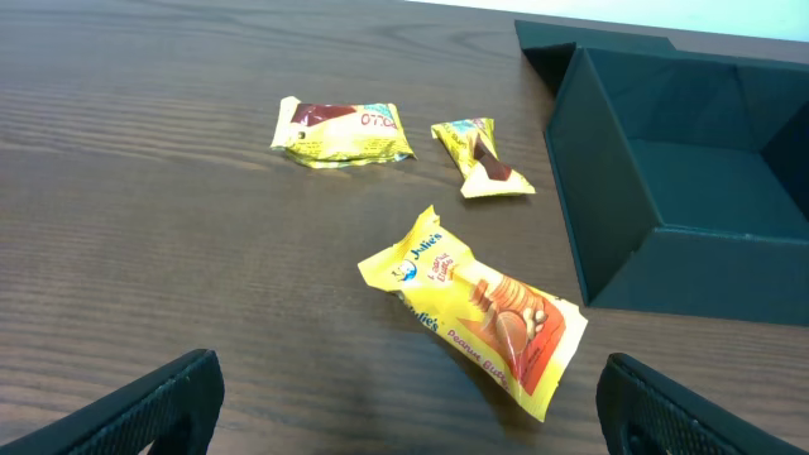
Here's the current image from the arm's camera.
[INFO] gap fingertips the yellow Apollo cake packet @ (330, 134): 23.4 centimetres.
